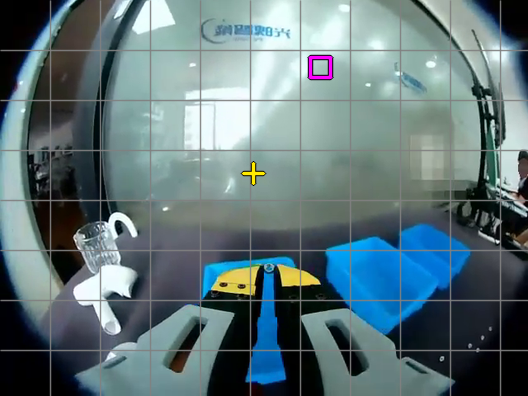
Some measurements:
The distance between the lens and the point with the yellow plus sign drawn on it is 16in.
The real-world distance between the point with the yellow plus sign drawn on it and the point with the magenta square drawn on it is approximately 13in.
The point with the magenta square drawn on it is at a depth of 14in.
